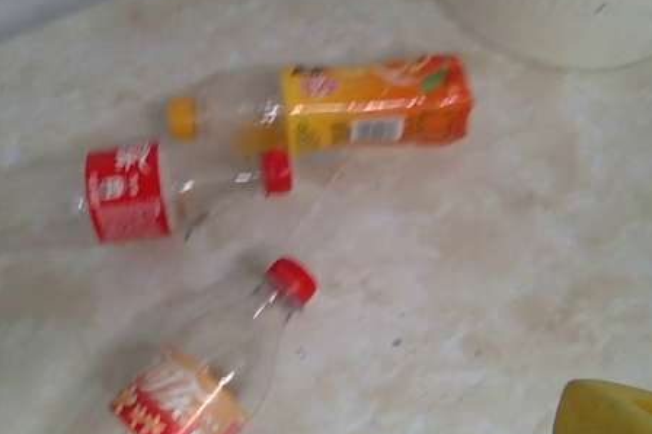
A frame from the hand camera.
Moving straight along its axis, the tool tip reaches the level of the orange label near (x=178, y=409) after 138mm.
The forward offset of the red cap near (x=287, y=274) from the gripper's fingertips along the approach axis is 208mm.
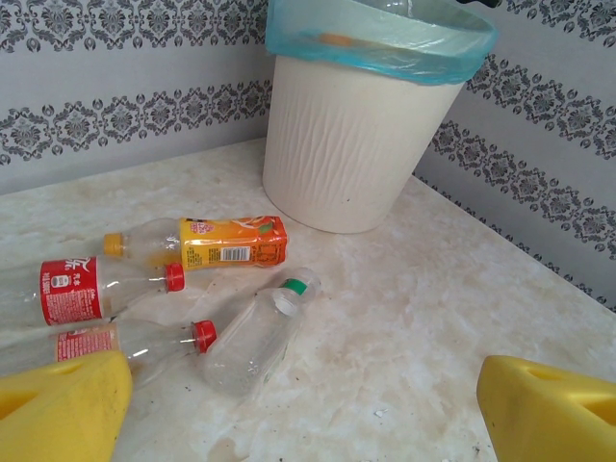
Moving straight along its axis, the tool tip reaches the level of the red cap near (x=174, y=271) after 270mm.
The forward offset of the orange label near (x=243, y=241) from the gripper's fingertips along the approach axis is 320mm.
